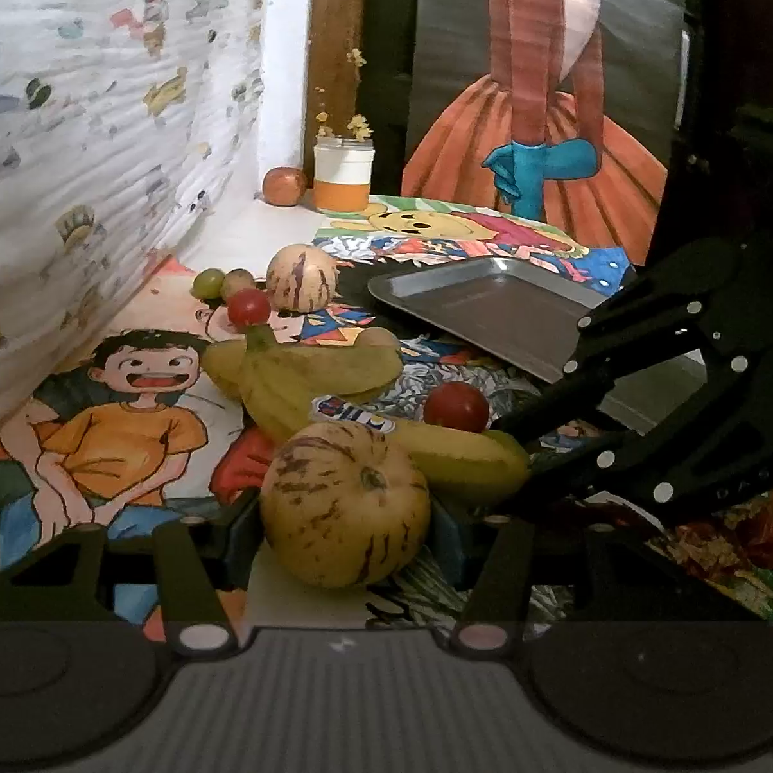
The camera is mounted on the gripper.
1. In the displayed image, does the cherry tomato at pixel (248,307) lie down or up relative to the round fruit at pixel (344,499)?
up
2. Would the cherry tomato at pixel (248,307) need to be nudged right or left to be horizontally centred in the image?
right
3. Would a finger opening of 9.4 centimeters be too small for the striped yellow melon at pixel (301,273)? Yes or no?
no
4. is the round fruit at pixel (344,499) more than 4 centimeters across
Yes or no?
yes
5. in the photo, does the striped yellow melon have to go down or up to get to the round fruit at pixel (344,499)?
down
